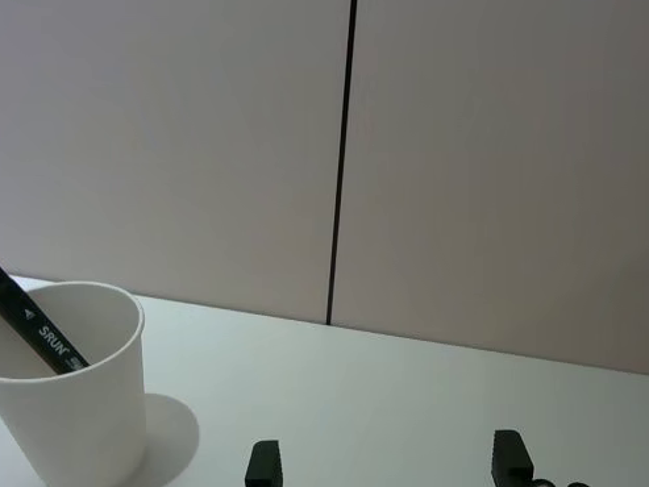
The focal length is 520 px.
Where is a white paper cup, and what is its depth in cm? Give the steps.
Position in the image: (78, 423)
Endpoints: (8, 427), (141, 333)
Size in pixels = sqrt((141 - 8)^2 + (427 - 333)^2) = 163 px
Physical size: about 8.3 cm
Depth = focal length * physical size / size in pixels = 520 * 8.3 / 163 = 26.5 cm
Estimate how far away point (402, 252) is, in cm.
43.4
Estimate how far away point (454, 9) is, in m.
0.326
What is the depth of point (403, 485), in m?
0.358
